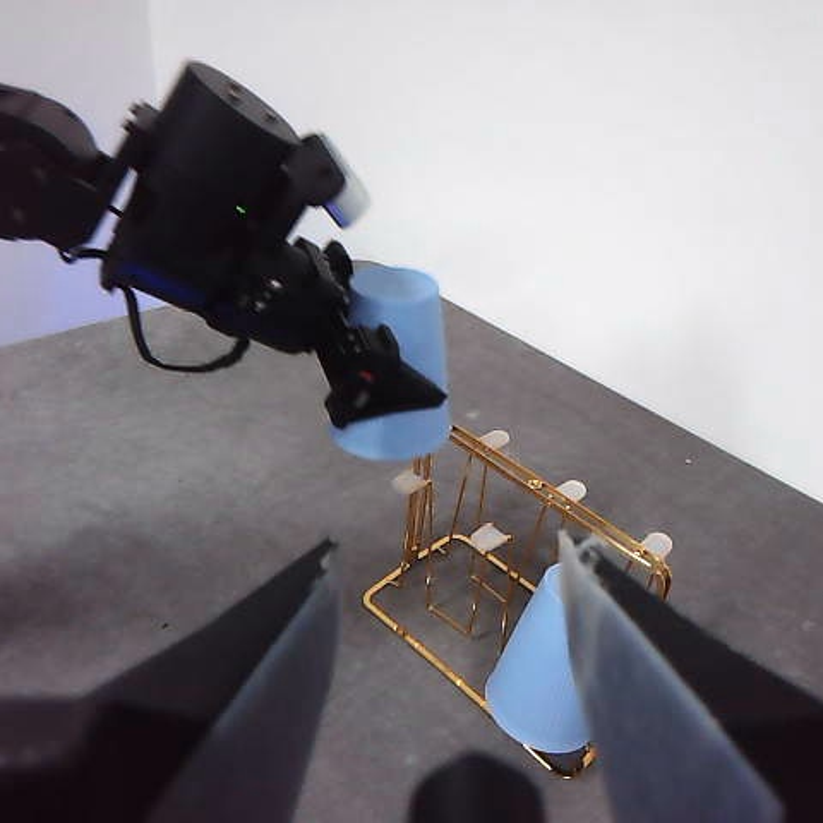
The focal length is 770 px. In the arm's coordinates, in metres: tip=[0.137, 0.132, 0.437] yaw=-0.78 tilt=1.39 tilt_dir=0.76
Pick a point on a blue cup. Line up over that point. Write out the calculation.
Blue cup: at (402, 299)
Spot straight below the gripper: below the picture
Offset right in the picture ~ -0.020 m
Offset up in the picture ~ 0.313 m
Picture right, in the arm's axes = (cos(yaw), sin(yaw)) = (cos(-0.78), sin(-0.78)) = (0.711, -0.703)
Picture up, in the arm's axes = (-sin(yaw), cos(yaw)) = (0.703, 0.711)
Move = offset right * picture right + offset up * picture up = -0.020 * (0.711, -0.703) + 0.313 * (0.703, 0.711) = (0.206, 0.237) m
Target = tip + move = (0.137, 0.132) + (0.206, 0.237) = (0.343, 0.369) m
Length of the move = sqrt(0.206**2 + 0.237**2) = 0.314 m
Lined up already (within 0.02 m)? 0.314 >= 0.02, so no
